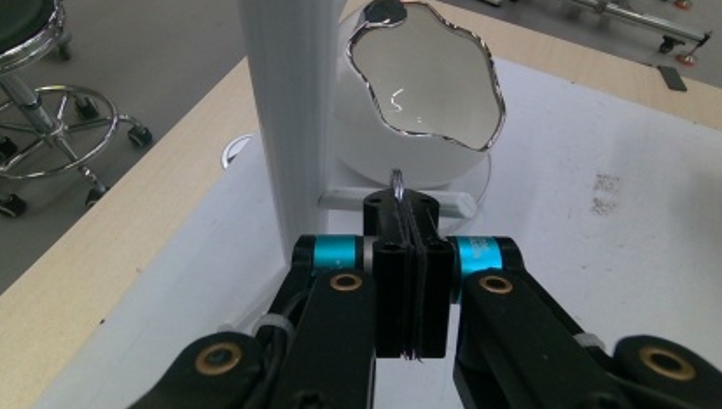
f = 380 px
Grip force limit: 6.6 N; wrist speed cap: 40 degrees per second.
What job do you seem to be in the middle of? You seem to be handling something small at the white rack's peg, perhaps hanging it up or taking it off.
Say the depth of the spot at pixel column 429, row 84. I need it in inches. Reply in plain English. Estimated at 11.9 in.
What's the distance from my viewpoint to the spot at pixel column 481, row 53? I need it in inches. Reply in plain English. The depth is 11.0 in.
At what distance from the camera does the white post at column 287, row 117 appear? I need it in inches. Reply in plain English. Depth: 3.7 in.
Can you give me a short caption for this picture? A black robot gripper with blue accents works beside a white post and a wavy-rimmed white container on a table.
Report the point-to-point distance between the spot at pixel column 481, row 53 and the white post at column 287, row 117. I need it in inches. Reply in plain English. The distance is about 9.2 in.
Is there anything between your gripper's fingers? The fingers are closed together with a small shiny piece sticking out at their tips, but it's hard to tell what it is.
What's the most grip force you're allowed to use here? The grip force limit is 6.6 N.
